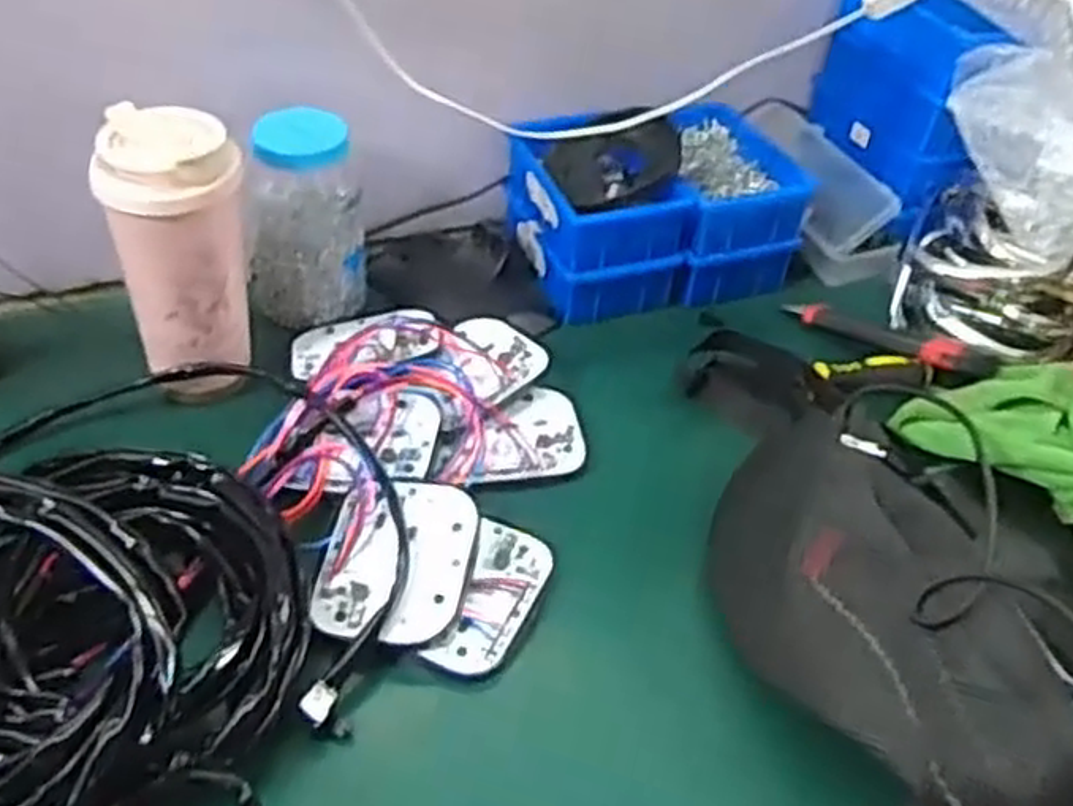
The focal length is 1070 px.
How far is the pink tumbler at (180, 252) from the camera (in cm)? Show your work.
Endpoints: (163, 105), (175, 371)
Real size ≈ 17.4 cm
Apparent size = √((175 - 163)² + (371 - 105)²) = 266 px
Depth = focal length × real size / apparent size = 1070 × 17.4 / 266 = 70.0 cm
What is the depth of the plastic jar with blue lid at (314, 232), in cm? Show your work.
Endpoints: (300, 105), (310, 328)
Real size ≈ 16.2 cm
Apparent size = √((310 - 300)² + (328 - 105)²) = 223 px
Depth = focal length × real size / apparent size = 1070 × 16.2 / 223 = 77.7 cm
